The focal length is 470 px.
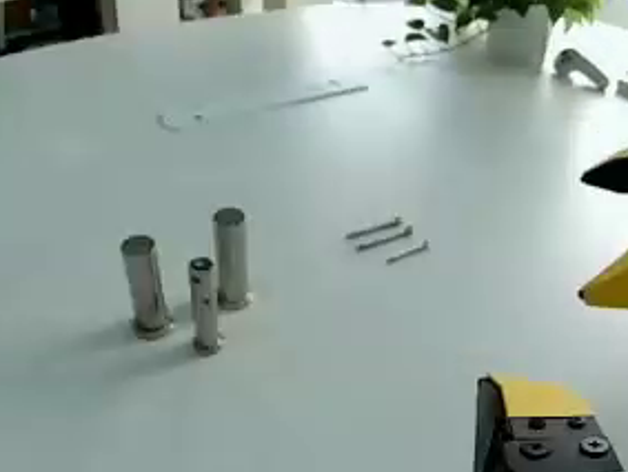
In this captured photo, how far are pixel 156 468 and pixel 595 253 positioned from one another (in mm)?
370

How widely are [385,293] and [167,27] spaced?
2.988ft

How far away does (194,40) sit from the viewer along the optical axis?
2.822 feet

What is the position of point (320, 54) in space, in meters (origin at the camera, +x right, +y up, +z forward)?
(0.021, 0.318, 0.790)

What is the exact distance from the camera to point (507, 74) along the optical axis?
2.540 ft

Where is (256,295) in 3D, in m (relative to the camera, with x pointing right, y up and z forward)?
(-0.037, -0.039, 0.306)

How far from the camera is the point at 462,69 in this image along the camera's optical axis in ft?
2.51

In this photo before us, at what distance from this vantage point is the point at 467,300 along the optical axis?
31.4 centimetres

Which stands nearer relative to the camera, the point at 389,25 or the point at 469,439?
the point at 469,439

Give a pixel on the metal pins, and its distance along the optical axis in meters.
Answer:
[207,311], 0.244 meters

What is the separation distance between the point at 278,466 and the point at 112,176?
1.052 ft

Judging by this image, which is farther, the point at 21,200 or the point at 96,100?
the point at 96,100

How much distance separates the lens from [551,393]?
9.8 centimetres

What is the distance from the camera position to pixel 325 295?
311mm

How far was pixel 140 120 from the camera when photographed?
0.52m

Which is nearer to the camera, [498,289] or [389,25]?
[498,289]

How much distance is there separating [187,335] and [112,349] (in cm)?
4.6

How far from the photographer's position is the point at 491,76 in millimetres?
748
